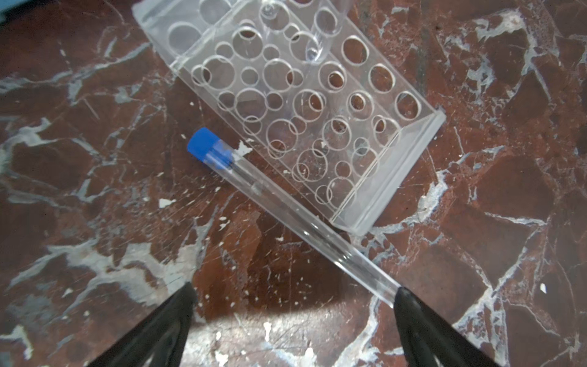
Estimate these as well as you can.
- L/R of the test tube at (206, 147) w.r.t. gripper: Left
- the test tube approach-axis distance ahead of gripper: 44 millimeters
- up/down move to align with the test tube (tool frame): 55 millimeters up
